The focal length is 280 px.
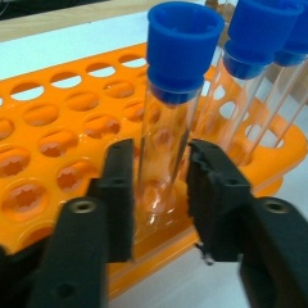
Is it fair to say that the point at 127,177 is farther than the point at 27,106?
No

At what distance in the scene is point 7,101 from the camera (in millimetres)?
140

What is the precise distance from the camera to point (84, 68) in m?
0.165

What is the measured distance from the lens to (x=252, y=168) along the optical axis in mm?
113

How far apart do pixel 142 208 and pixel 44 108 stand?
8.4 centimetres

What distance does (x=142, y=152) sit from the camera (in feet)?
0.253

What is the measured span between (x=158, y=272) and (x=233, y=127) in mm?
88

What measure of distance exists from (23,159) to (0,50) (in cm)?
19.6

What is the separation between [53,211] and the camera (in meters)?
0.100

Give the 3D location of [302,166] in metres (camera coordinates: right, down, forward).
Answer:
(0.101, 0.008, 0.197)

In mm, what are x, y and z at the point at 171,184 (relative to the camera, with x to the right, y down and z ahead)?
(5, 9, 85)

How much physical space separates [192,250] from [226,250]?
7.8 centimetres

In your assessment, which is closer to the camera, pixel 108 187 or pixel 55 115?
pixel 108 187

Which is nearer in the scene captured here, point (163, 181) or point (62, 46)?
point (163, 181)

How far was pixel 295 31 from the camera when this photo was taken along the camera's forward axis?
72 millimetres

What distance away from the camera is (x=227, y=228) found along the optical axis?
7.2 centimetres

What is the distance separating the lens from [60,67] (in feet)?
0.536
